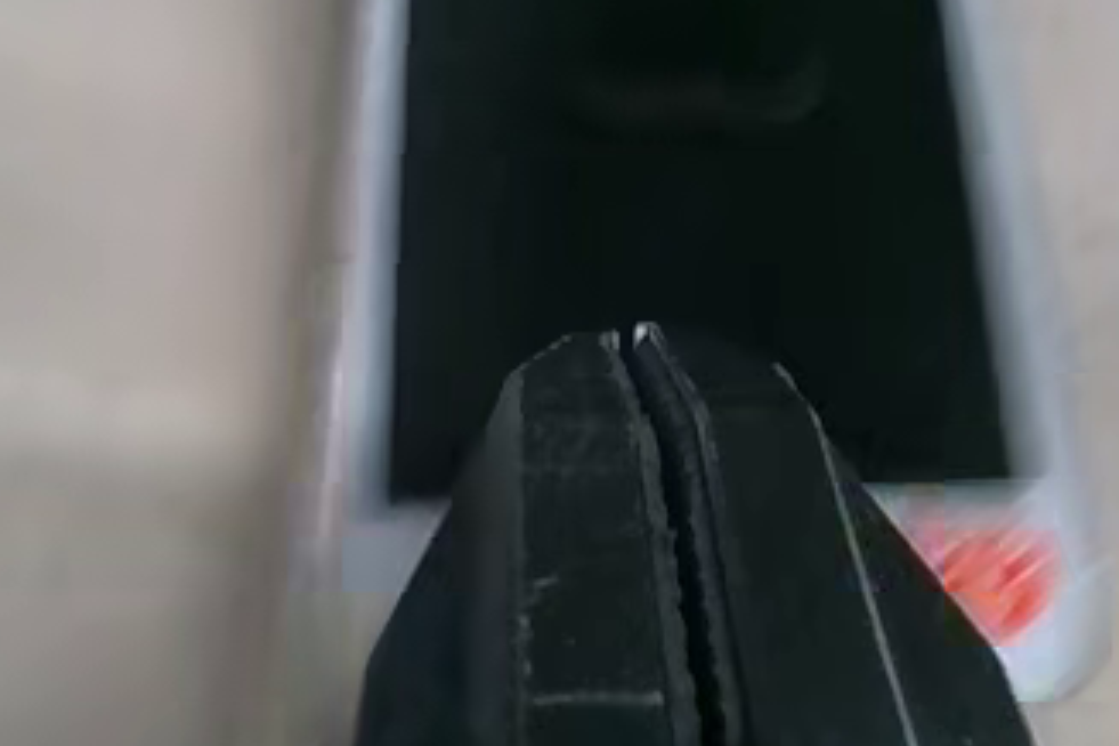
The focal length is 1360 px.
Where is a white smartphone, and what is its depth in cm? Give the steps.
Position in the image: (686, 76)
Opposite edges: (354, 136), (1021, 136)
Span in the image = 1021 − 354 = 667 px
True span ≈ 5.9 cm
Distance from the camera = focal length × true span / span in the image = 1360 × 5.9 / 667 = 12.0 cm
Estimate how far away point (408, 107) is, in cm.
12.3
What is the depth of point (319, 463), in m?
0.11
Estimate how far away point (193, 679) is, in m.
0.11
